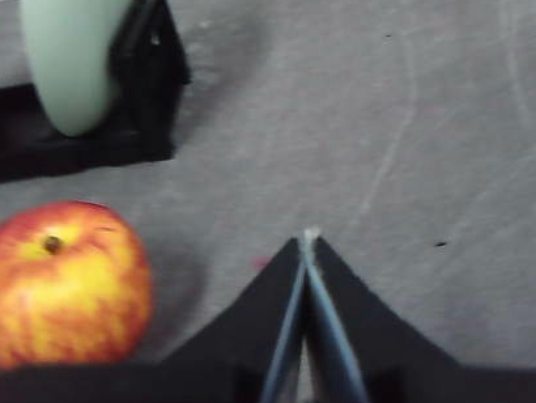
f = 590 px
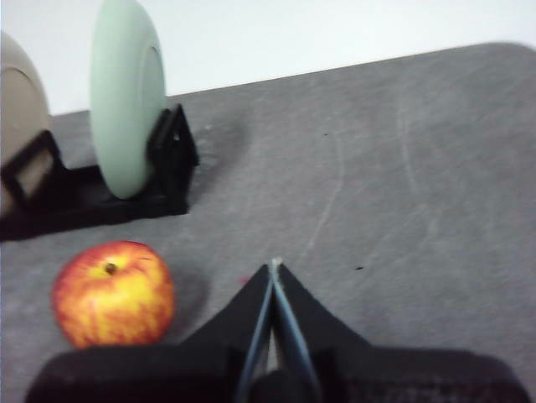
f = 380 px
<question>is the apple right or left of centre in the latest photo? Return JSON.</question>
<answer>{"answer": "left"}</answer>
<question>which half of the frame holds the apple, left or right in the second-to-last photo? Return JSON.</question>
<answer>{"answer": "left"}</answer>
